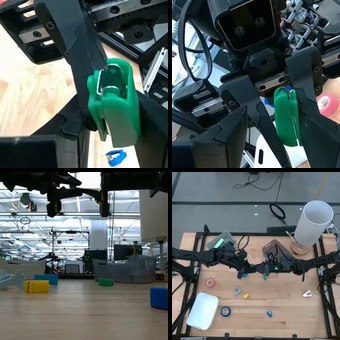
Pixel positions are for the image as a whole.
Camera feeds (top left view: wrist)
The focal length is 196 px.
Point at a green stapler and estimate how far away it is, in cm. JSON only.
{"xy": [114, 104], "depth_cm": 7.2}
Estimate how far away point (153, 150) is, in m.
0.071
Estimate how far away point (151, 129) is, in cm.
7.2
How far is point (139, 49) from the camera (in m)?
0.715
